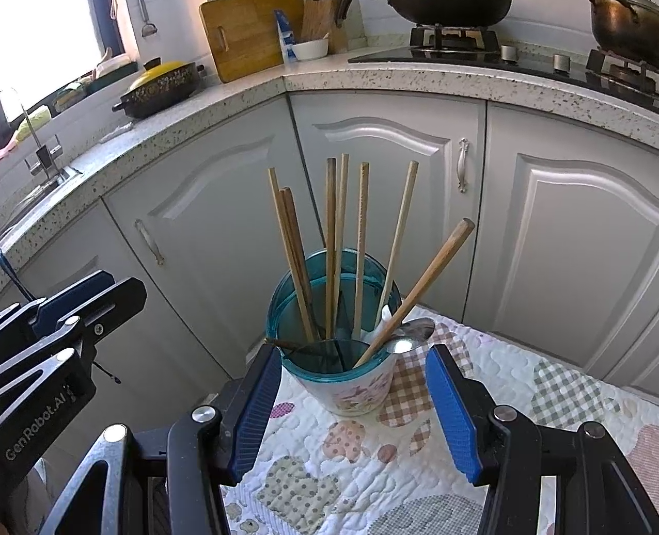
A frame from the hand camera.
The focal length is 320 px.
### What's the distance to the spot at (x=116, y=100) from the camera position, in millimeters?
758 mm

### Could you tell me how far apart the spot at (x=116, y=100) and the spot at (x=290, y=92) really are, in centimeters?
63.1 cm

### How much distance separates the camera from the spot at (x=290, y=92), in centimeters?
64.8 cm

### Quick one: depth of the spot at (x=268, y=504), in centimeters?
25.5 cm

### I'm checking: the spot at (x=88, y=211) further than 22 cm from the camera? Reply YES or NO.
YES

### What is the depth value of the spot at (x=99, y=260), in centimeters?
46.1 cm

